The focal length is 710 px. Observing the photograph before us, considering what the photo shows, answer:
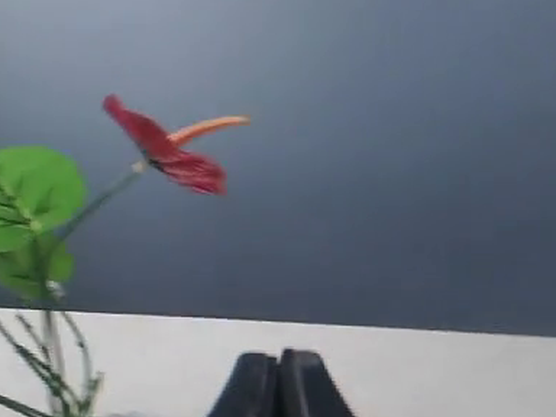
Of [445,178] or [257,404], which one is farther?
[445,178]

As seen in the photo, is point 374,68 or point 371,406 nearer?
point 371,406

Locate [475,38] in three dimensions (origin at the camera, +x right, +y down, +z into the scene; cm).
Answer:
(22.0, -19.0, 79.7)

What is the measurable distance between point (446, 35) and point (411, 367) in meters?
0.382

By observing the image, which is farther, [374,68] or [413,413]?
[374,68]

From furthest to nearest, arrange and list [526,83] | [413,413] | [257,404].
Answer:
[526,83] → [413,413] → [257,404]

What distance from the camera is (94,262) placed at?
110.3cm

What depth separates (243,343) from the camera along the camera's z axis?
2.356ft

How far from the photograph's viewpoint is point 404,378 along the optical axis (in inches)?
24.63

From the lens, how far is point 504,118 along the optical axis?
825 mm

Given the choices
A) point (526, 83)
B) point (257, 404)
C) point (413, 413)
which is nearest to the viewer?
point (257, 404)

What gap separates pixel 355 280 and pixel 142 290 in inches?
13.35

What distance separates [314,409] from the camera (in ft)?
0.308

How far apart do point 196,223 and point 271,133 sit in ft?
0.613

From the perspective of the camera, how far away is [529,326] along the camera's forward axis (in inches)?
36.79

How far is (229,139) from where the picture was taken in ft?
3.083

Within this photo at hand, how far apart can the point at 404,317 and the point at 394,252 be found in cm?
10.5

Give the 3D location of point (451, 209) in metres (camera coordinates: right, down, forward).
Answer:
(0.217, 0.001, 0.895)

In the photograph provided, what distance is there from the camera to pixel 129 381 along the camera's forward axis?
687 mm

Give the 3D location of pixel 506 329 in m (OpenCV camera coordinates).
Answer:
(0.303, 0.161, 0.948)

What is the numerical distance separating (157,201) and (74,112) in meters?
0.166

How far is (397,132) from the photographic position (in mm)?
870

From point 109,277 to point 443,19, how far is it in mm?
629
